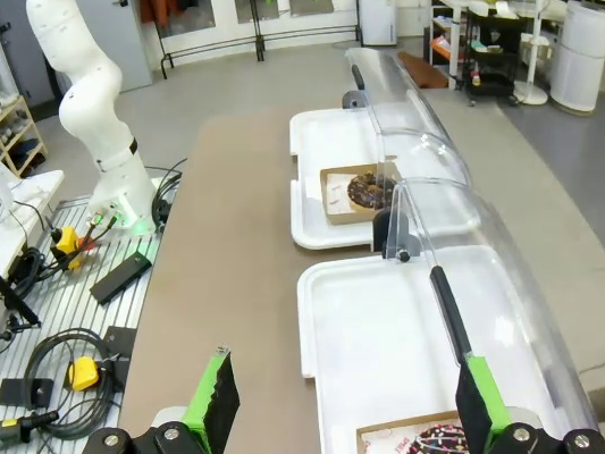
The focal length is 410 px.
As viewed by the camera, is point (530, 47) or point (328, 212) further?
point (530, 47)

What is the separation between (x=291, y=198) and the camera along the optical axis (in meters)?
0.724

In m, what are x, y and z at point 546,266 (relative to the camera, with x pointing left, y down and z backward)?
(-1.150, 0.174, -1.705)

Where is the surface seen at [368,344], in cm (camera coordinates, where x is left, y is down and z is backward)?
(-8.4, 15.1, -51.2)

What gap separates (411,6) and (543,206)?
273.5 cm

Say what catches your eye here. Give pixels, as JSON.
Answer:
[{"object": "chocolate donut", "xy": [369, 190]}]

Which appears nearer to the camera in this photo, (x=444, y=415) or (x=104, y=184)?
(x=444, y=415)

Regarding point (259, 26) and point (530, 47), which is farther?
point (259, 26)

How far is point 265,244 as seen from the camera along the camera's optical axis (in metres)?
0.680

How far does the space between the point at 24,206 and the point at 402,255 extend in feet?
3.648

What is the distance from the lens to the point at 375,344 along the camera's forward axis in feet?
1.675

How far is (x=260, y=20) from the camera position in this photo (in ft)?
12.833

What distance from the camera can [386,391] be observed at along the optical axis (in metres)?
0.460

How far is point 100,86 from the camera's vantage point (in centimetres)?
77.7

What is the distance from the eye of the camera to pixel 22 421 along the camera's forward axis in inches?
22.56

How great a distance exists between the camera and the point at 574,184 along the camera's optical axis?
209.6 cm

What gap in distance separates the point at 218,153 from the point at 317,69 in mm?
2858

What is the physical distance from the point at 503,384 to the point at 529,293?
138mm
